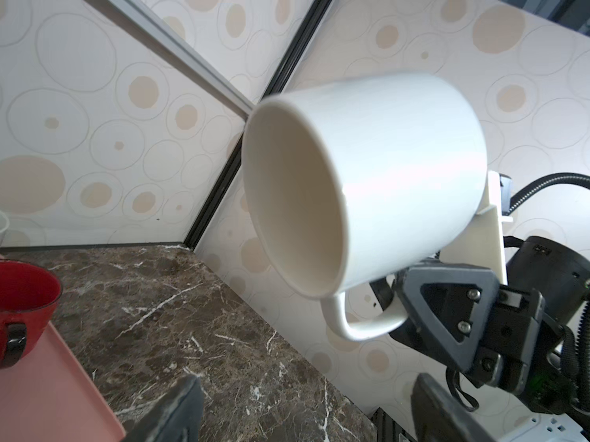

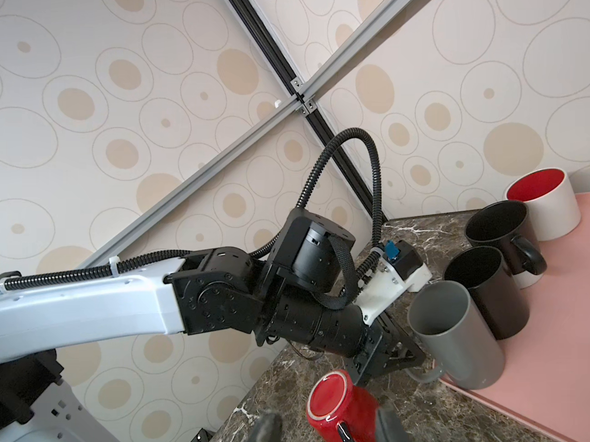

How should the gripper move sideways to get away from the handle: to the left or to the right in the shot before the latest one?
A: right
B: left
A
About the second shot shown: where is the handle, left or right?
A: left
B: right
B
